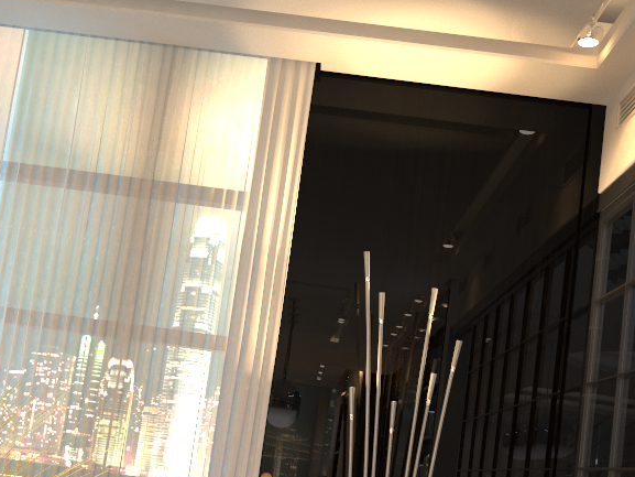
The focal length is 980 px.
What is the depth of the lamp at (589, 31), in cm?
370.3
